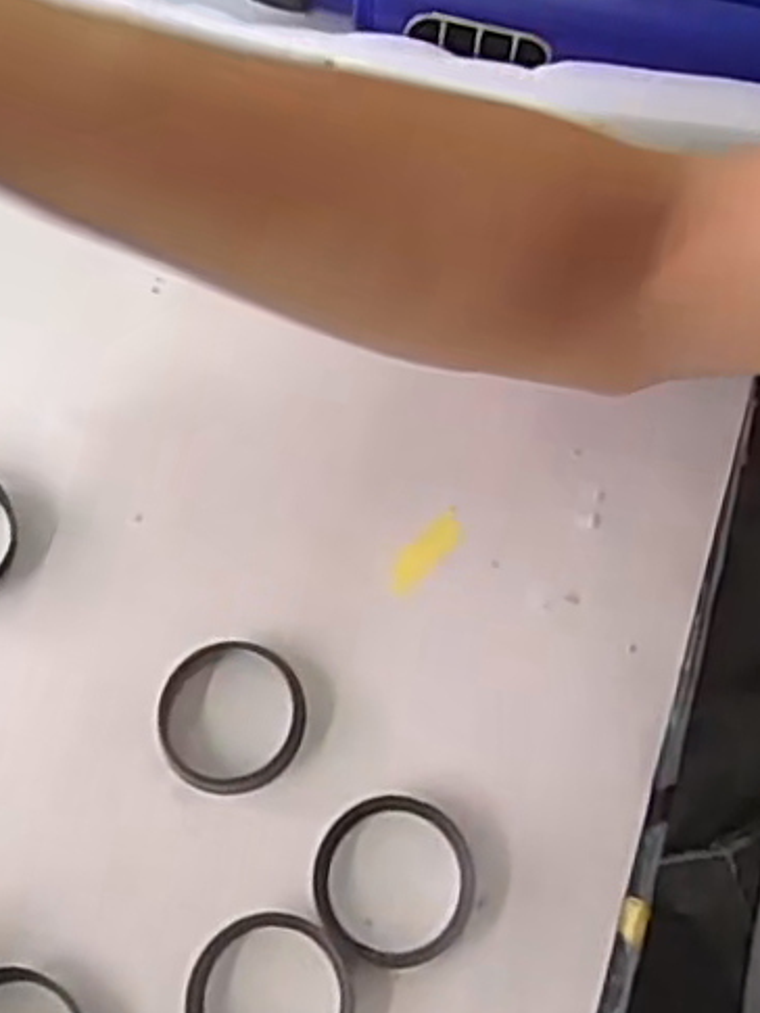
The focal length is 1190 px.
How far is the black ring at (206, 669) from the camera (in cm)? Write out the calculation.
Opposite edges: (229, 639), (229, 796)
True size ≈ 4.6 cm
Size in the image = 796 - 639 = 157 px
Distance from the camera = focal length × true size / size in the image = 1190 × 4.6 / 157 = 34.9 cm
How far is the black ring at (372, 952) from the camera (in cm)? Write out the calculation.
Opposite edges: (393, 794), (393, 969)
True size ≈ 4.9 cm
Size in the image = 969 - 794 = 175 px
Distance from the camera = focal length × true size / size in the image = 1190 × 4.9 / 175 = 33.3 cm
